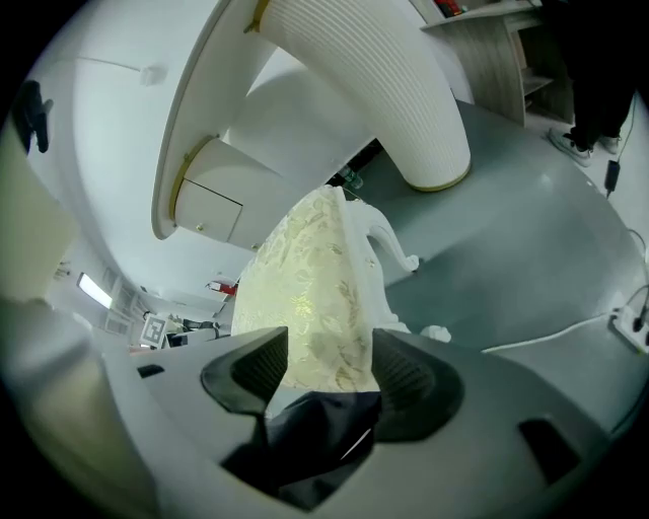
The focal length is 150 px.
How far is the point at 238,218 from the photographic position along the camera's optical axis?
515 millimetres

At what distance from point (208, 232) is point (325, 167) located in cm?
66.2

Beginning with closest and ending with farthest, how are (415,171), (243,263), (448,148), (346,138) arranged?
(448,148) → (415,171) → (346,138) → (243,263)

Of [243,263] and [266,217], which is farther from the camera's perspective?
[243,263]

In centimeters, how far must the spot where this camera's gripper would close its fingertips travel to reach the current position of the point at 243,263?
158.3

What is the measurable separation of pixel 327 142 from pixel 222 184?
54.5 centimetres

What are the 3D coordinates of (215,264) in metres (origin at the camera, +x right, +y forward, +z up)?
(-1.173, 1.413, -0.075)

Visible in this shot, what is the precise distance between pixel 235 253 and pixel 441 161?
158.2 cm

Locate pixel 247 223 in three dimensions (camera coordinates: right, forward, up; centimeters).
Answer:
(-29.9, 54.0, 12.8)

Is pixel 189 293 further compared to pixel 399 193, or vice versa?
pixel 189 293

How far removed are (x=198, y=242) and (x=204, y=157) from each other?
112.7 centimetres

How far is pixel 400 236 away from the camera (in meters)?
0.523

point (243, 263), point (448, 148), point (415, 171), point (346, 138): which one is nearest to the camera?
point (448, 148)

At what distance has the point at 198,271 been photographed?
1.473 meters

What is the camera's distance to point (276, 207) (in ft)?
1.874

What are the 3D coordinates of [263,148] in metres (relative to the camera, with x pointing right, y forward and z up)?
(-0.313, 0.633, 0.538)

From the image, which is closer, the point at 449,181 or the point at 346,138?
the point at 449,181

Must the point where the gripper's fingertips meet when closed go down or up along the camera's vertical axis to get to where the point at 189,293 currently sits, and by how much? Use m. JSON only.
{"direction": "down", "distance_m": 0.508}

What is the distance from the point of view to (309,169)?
2.554 feet

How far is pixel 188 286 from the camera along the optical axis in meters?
1.705

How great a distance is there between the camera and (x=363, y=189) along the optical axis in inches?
29.50

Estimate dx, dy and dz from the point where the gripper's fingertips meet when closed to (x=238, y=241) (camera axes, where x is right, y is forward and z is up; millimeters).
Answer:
(-344, 457, 114)

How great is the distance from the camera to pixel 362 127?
2.038 feet

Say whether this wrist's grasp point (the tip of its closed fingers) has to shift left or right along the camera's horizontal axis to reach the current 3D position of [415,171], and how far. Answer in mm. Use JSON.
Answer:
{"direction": "right", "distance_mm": 312}

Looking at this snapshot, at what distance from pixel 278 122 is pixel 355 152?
421 mm

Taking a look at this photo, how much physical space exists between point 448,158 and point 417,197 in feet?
0.605

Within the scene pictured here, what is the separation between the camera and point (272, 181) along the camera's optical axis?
21.77 inches
